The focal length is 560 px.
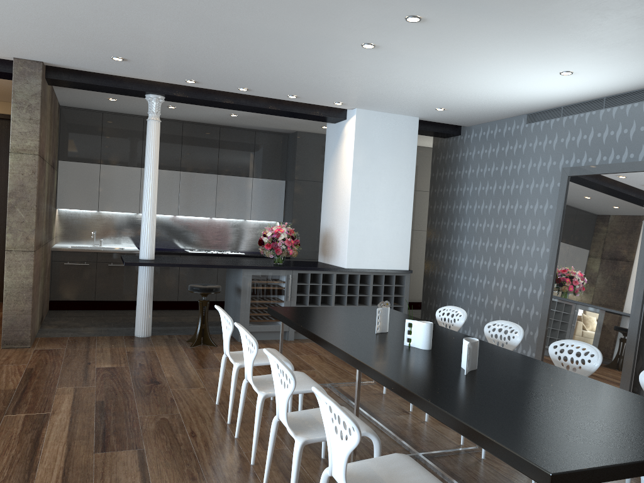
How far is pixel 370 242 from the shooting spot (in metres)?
7.32

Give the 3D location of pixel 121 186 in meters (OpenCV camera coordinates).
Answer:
(-3.12, -0.85, 8.66)

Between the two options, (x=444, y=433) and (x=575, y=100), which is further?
(x=575, y=100)

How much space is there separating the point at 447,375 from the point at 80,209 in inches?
278

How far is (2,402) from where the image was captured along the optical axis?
13.9 feet

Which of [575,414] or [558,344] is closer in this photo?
[575,414]

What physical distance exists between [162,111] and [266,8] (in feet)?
15.6

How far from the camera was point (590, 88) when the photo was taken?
5.49 meters

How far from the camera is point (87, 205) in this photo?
8488mm

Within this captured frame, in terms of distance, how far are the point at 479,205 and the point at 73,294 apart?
5.92 m

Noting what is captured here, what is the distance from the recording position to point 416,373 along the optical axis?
3.04 m

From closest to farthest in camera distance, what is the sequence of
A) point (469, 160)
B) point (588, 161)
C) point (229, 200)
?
point (588, 161) < point (469, 160) < point (229, 200)

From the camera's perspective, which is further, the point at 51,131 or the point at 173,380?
the point at 51,131

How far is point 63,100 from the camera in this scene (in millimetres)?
7846

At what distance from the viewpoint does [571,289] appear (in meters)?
5.92

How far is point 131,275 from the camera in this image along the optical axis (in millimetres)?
8390

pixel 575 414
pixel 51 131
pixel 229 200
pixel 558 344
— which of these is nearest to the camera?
pixel 575 414

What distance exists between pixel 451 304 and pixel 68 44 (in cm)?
585

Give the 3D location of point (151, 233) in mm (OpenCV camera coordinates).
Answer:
(-2041, -94, 6691)

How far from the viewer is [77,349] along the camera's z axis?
19.4ft

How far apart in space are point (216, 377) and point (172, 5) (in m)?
3.22

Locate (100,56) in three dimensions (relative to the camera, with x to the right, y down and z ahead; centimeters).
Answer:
(-216, -181, 544)

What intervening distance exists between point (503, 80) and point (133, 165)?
5.76 meters
